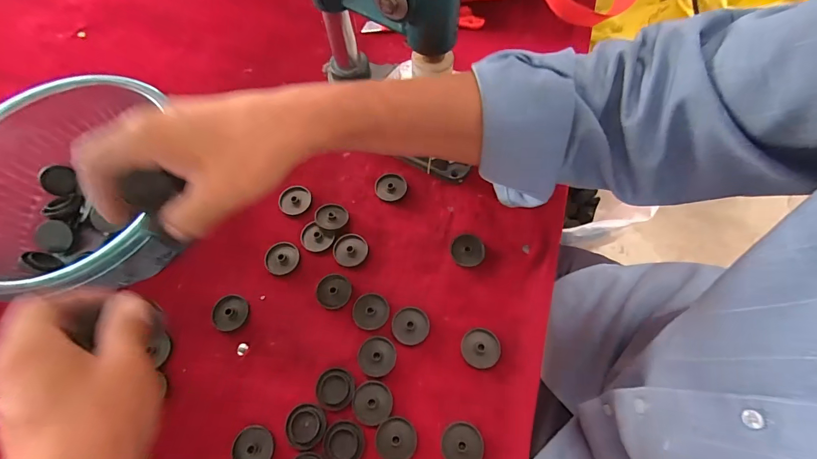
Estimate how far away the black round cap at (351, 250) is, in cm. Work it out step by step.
Opposite edges: (333, 250), (369, 250)
Physical span ≈ 3.5 cm
Span in pixels = 369 - 333 = 36 px
Focal length ≈ 370 px
Depth = focal length × physical span / span in pixels = 370 × 3.5 / 36 = 36.0 cm
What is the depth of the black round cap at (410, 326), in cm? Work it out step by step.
Opposite edges: (410, 306), (410, 346)
Physical span ≈ 3.5 cm
Span in pixels = 346 - 306 = 40 px
Depth = focal length × physical span / span in pixels = 370 × 3.5 / 40 = 32.4 cm
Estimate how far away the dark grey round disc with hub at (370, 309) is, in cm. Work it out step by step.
Opposite edges: (352, 312), (389, 312)
Physical span ≈ 3.4 cm
Span in pixels = 389 - 352 = 37 px
Depth = focal length × physical span / span in pixels = 370 × 3.4 / 37 = 34.0 cm
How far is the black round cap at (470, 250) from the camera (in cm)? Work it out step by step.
Opposite edges: (450, 250), (485, 250)
Physical span ≈ 3.5 cm
Span in pixels = 485 - 450 = 35 px
Depth = focal length × physical span / span in pixels = 370 × 3.5 / 35 = 37.0 cm
